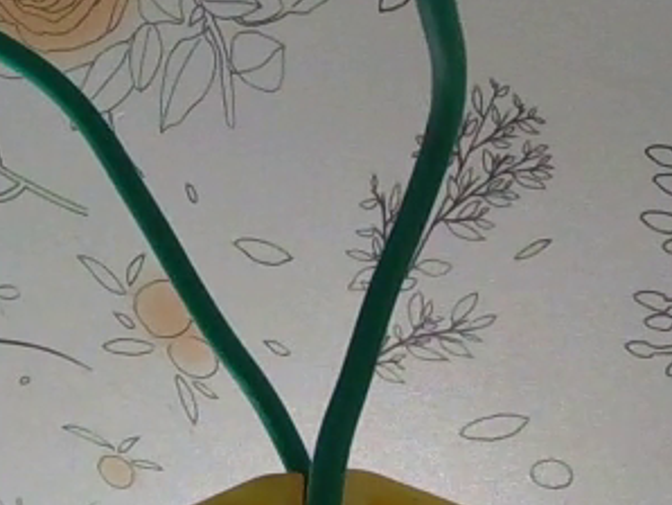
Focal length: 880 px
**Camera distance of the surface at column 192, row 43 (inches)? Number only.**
5.1

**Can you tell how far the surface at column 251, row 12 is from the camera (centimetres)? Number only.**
12.5

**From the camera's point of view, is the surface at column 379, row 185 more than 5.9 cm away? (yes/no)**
yes

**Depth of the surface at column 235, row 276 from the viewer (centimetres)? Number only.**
14.6

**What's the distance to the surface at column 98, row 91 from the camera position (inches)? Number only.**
5.5

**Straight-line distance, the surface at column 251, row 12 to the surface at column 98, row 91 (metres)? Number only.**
0.032

